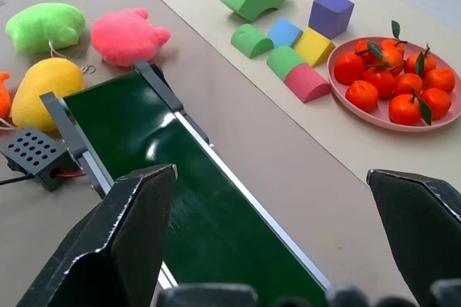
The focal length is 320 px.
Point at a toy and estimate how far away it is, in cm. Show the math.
Pixel: (47, 26)
Edge pixels: (40, 3), (50, 45)
Apparent span = √((50 - 40)² + (45 - 3)²) = 43 px
Real span ≈ 6.4 cm
Depth = focal length × real span / apparent span = 320 × 6.4 / 43 = 47.6 cm
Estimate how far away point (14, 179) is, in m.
0.31
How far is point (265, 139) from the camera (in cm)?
40.1
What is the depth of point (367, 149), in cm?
39.7
